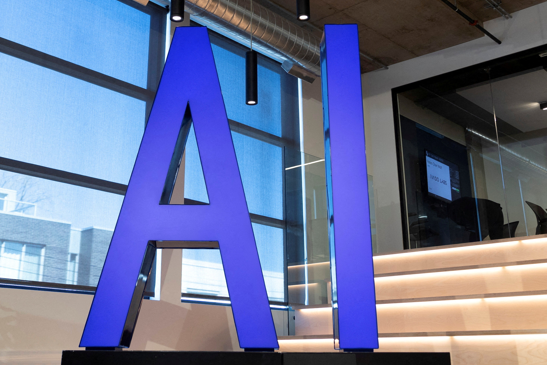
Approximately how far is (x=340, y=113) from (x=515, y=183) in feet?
15.7

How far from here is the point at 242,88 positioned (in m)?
7.31

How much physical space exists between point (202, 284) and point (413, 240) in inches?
125

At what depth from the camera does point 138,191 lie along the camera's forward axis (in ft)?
11.4

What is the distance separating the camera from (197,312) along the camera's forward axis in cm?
629

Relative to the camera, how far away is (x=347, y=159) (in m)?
3.42

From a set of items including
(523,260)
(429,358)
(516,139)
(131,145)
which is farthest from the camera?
(516,139)

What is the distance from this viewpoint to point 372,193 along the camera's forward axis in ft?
23.8

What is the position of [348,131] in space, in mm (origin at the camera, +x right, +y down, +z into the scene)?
(423, -289, 3454)

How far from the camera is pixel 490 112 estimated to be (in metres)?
7.94

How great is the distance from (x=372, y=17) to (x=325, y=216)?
277cm

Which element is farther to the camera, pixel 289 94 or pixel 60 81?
pixel 289 94

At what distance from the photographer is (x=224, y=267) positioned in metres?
3.26

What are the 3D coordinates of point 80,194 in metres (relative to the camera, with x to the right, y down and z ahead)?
(-1.78, 0.11, 5.57)

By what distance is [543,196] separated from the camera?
729cm

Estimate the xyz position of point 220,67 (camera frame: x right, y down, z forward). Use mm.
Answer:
(-631, -1367, 7132)

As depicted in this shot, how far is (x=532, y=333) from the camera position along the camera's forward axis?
14.1 feet

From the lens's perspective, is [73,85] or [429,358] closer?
[429,358]

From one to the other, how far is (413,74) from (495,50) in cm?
115

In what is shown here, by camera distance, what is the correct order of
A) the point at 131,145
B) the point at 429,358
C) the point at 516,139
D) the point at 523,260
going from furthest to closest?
the point at 516,139, the point at 131,145, the point at 523,260, the point at 429,358

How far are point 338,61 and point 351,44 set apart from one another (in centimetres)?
15

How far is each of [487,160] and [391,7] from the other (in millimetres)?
2271

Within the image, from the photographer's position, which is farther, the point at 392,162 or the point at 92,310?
the point at 392,162
